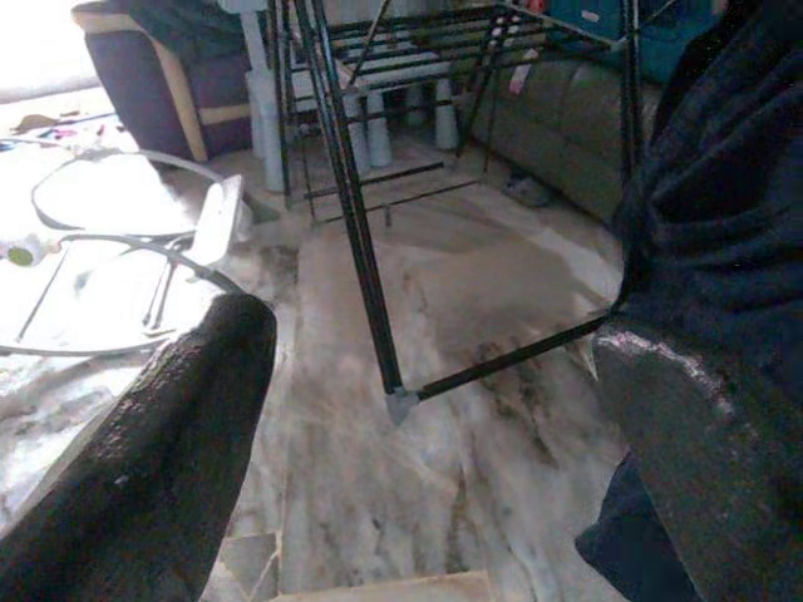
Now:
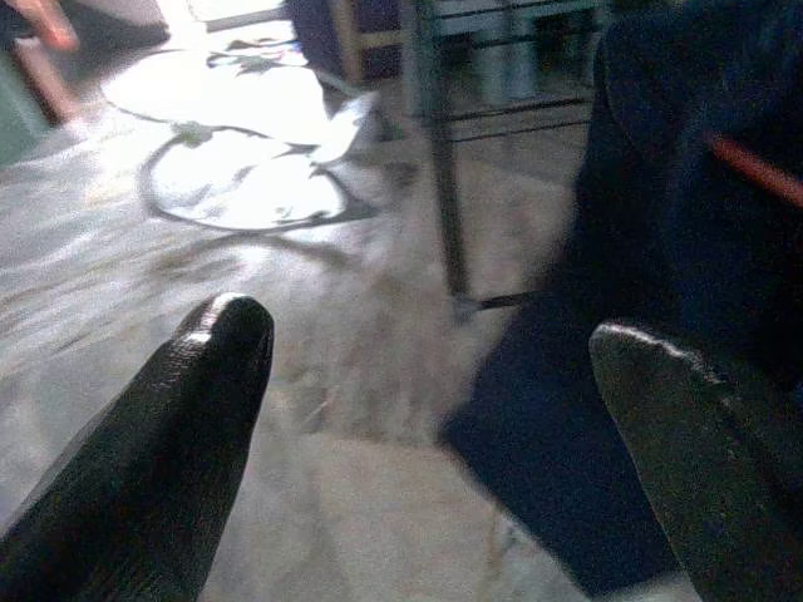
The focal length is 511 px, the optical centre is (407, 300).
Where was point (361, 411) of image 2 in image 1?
[320, 552]
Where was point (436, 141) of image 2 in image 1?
[356, 237]
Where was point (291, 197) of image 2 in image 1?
[155, 301]
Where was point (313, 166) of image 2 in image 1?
[193, 269]
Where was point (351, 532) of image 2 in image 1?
out of view
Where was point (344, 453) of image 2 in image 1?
out of view
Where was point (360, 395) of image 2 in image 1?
[313, 532]
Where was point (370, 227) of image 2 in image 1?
hidden
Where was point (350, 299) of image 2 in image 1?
[266, 415]
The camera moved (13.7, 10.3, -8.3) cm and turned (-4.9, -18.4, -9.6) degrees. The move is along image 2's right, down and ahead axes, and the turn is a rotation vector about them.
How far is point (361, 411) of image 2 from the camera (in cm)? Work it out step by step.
In image 1: (320, 552)
Lens distortion: small
With the camera's turn undone = (320, 552) rotated by (4.9, 18.4, 9.6) degrees = (450, 493)
Parallax in x = 450 - 361 = 89 px
Pixels from centre = 450 - 407 = 43 px
Depth = (focal length × move right - pixels from centre × move ahead) / parallax = (511 × 13.7 - 43 × (-8.3)) / 89 = (7000.7 - (-356.9)) / 89 = 7357.6 / 89 = 82.7 cm
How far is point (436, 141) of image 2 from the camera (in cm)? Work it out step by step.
In image 1: (356, 237)
Lens distortion: small
With the camera's turn undone = (356, 237) rotated by (4.9, 18.4, 9.6) degrees = (538, 196)
Parallax in x = 538 - 436 = 102 px
Pixels from centre = 538 - 407 = 131 px
Depth = (focal length × move right - pixels from centre × move ahead) / parallax = (511 × 13.7 - 131 × (-8.3)) / 102 = (7000.7 - (-1087.3)) / 102 = 8088 / 102 = 79.3 cm
